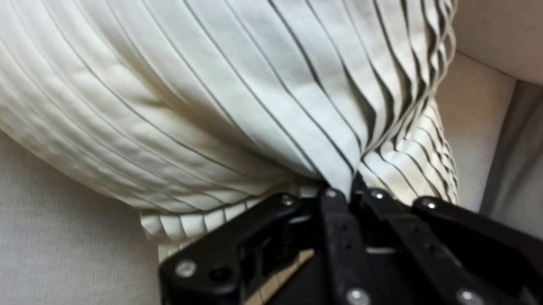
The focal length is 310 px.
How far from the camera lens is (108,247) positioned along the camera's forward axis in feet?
0.95

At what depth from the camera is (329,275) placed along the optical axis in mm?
75

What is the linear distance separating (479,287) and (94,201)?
29.2 centimetres

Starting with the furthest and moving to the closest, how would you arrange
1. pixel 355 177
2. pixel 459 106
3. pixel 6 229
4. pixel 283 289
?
pixel 459 106, pixel 6 229, pixel 355 177, pixel 283 289

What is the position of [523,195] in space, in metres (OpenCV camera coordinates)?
(0.372, 0.064, 0.458)

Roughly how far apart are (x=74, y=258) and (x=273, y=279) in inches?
9.77

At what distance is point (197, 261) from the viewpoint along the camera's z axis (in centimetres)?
8.8

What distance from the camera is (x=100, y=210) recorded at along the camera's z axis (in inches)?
11.09

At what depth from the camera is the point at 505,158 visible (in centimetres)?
48.4

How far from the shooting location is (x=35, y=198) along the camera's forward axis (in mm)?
261

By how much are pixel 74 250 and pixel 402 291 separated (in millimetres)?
294

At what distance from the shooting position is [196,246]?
0.311ft

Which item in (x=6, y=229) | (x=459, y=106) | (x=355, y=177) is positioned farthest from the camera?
(x=459, y=106)

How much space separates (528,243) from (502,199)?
1.546 ft

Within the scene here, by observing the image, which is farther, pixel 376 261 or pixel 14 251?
pixel 14 251

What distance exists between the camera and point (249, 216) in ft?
0.36

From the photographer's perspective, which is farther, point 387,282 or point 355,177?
point 355,177

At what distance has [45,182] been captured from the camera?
0.26 metres

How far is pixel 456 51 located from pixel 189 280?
0.44m

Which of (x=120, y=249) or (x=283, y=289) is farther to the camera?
(x=120, y=249)

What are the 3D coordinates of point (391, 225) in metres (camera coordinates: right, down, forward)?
(0.038, 0.023, 0.100)

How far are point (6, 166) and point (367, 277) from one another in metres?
0.29

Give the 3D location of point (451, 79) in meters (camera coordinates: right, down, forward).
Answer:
(0.233, -0.095, 0.403)
